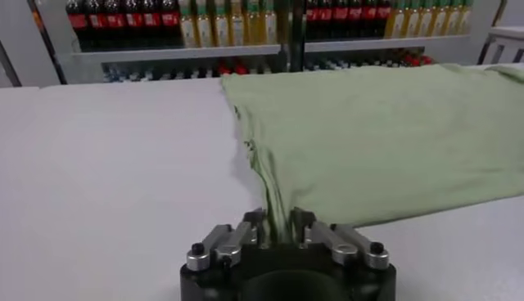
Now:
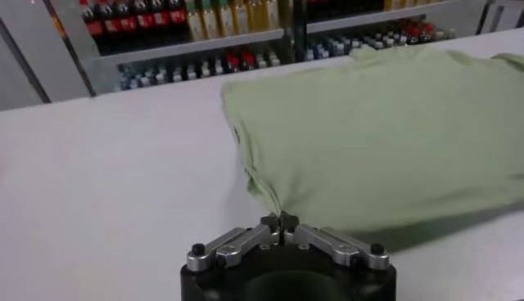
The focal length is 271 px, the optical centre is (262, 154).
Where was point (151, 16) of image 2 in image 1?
[141, 16]
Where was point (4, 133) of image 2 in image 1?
out of view
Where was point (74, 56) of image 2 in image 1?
[50, 48]
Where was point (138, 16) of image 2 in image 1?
[127, 15]
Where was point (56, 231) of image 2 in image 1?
out of view
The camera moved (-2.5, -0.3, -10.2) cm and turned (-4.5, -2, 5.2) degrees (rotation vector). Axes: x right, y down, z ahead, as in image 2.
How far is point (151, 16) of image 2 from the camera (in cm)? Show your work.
Same point in image 1: (141, 16)
Lens distortion: small
Corrected for the turn = (141, 16) rotated by (4.5, 2, -5.2) degrees = (134, 2)
Parallax in x = 134 − 151 = -17 px
Pixels from centre = 134 − 262 = -128 px
Depth = (focal length × move right − pixels from centre × move ahead) ÷ parallax = (271 × (-2.5) − (-128) × (-10.2)) ÷ (-17) = (-677.5 − 1305.6) ÷ (-17) = -1983.1 ÷ (-17) = 116.7 cm
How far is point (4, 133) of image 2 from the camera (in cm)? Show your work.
Same point in image 1: out of view, so can't triangulate
Estimated depth ≈ 53.7 cm
